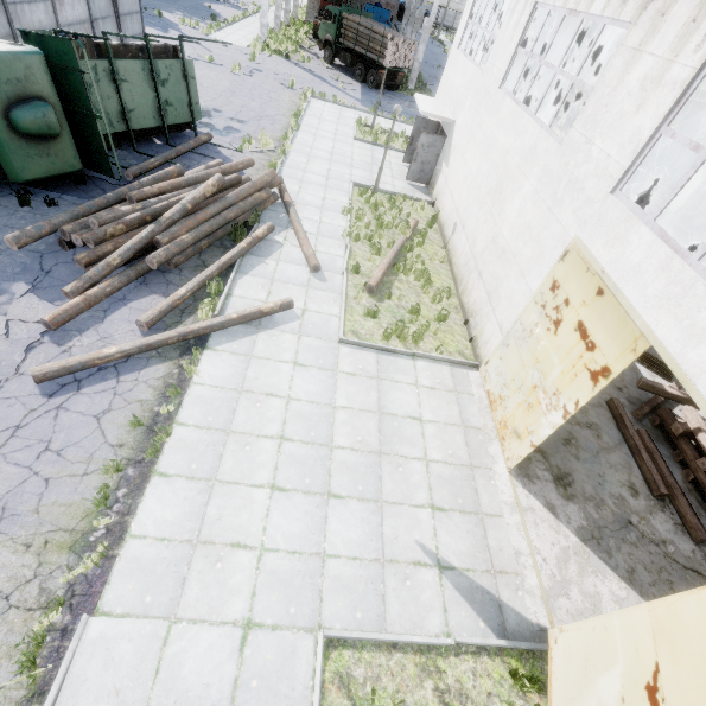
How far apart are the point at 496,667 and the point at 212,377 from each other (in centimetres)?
700

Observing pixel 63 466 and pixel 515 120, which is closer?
pixel 63 466

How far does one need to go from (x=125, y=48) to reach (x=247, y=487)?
49.7ft

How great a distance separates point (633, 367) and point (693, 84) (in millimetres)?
8518

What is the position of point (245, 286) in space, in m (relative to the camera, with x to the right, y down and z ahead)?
(-2.90, -1.79, 10.26)

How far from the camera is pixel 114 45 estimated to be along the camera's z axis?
12597 mm

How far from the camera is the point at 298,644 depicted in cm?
526

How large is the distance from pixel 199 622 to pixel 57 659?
1621mm

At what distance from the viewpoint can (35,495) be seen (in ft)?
18.9

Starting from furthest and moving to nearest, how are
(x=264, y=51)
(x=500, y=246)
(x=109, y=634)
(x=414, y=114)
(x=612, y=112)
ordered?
(x=264, y=51), (x=414, y=114), (x=500, y=246), (x=612, y=112), (x=109, y=634)

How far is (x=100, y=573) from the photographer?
17.4ft

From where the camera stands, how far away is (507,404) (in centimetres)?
843

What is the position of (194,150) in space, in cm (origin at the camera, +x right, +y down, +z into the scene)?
(-635, -812, 1529)

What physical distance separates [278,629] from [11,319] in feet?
26.0

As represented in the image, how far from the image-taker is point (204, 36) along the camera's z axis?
1157 inches

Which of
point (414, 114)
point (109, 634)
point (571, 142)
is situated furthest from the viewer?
point (414, 114)

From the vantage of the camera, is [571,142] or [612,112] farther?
[571,142]

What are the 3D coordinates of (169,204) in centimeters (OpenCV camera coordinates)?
(-504, -407, 1048)

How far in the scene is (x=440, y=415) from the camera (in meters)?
8.73

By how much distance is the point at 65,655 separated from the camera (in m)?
4.57

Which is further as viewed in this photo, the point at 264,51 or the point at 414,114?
the point at 264,51

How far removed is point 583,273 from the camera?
22.5 ft

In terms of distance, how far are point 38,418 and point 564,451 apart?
10608 mm
